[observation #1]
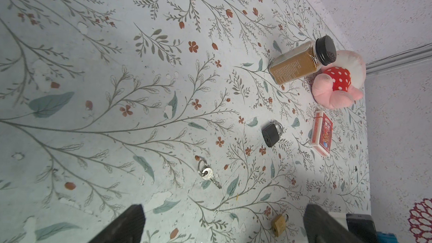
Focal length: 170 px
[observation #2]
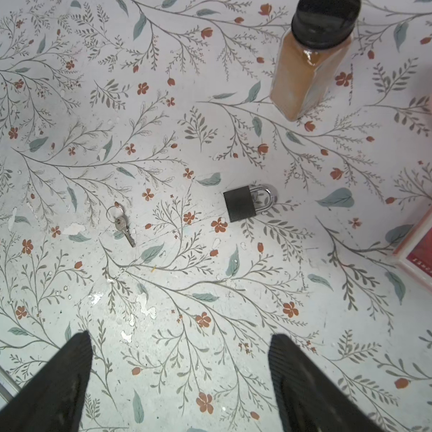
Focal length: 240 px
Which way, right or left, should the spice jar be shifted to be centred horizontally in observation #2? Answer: left
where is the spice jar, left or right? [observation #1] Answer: right
